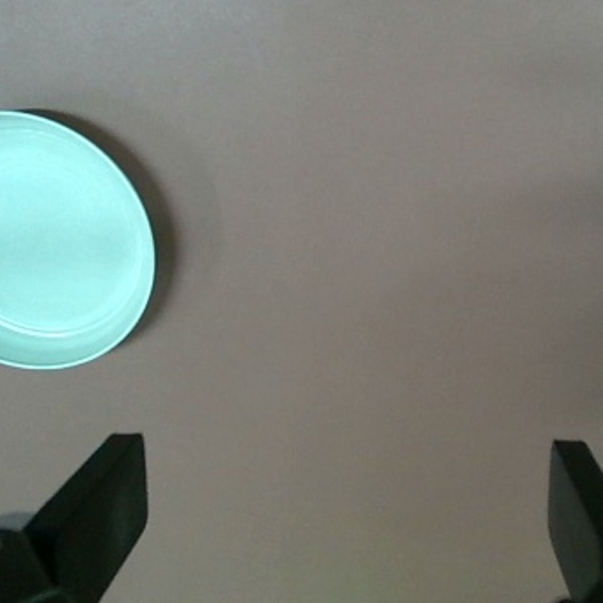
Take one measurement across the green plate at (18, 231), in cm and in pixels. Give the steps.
True span ≈ 19.6 cm
Edge pixels: (20, 112), (20, 366)
Apparent span = 366 − 112 = 254 px
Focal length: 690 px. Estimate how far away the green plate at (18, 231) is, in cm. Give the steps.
Depth = focal length × true span ÷ apparent span = 690 × 19.6 ÷ 254 = 53.2 cm
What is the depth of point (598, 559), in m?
0.115
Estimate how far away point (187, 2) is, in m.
0.473
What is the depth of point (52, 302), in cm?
53.3
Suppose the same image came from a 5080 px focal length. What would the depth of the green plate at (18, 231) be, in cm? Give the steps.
Depth = focal length × true span ÷ apparent span = 5080 × 19.6 ÷ 254 = 392.0 cm
